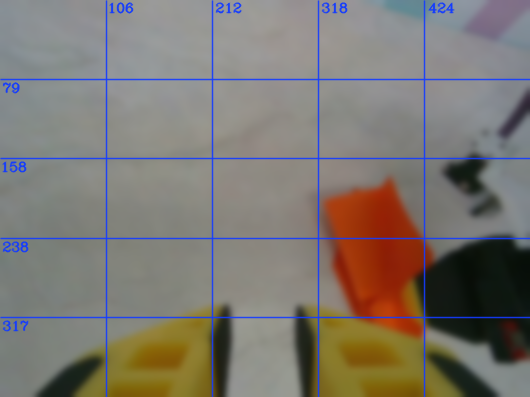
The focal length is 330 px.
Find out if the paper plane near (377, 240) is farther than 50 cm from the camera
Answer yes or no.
no
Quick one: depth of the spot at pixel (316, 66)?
approximately 41.2 cm
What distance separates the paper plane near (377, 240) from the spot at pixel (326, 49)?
approximately 27.4 cm
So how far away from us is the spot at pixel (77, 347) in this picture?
approximately 21.6 cm
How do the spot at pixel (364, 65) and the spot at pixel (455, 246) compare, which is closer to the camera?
the spot at pixel (455, 246)
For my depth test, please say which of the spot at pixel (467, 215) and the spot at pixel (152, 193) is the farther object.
the spot at pixel (467, 215)
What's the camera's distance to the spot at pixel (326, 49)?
approximately 43.4 cm
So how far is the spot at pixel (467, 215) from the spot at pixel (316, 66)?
approximately 25.8 cm
